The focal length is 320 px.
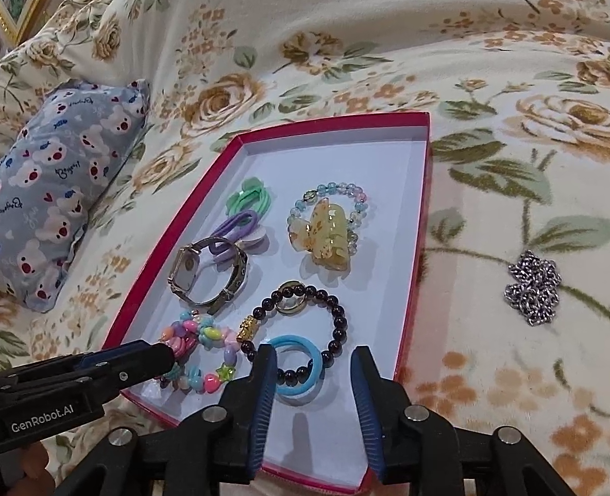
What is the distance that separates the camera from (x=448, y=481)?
50mm

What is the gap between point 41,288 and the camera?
0.42m

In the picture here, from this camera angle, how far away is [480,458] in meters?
0.06

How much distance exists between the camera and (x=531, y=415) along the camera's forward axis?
10.2cm

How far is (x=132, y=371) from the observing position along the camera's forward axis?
0.496 feet

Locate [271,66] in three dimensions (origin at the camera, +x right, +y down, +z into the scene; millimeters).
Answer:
(-57, -313, 482)

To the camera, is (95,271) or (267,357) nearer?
(267,357)

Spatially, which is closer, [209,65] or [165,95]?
[209,65]

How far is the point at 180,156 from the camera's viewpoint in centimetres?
51.0

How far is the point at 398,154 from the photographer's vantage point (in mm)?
266

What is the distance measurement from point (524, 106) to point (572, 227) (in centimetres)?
16.2

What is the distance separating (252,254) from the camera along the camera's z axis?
9.81 inches

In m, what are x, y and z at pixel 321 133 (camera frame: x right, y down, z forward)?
(0.017, -0.117, 0.311)

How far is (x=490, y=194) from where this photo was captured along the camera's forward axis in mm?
206

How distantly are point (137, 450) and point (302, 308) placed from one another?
0.480 feet

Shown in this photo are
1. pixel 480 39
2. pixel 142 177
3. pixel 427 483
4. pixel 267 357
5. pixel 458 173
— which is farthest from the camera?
pixel 142 177

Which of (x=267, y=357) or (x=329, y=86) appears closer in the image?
(x=267, y=357)

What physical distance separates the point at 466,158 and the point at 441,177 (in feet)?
0.10

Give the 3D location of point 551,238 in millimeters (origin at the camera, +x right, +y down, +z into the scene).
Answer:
(160, -10, 161)

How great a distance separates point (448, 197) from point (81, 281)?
1.677 feet

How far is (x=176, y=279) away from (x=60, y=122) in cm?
56.7

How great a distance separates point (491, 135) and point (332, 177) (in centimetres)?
15.5

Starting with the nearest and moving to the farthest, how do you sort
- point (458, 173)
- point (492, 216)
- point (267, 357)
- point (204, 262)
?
point (267, 357) < point (492, 216) < point (458, 173) < point (204, 262)
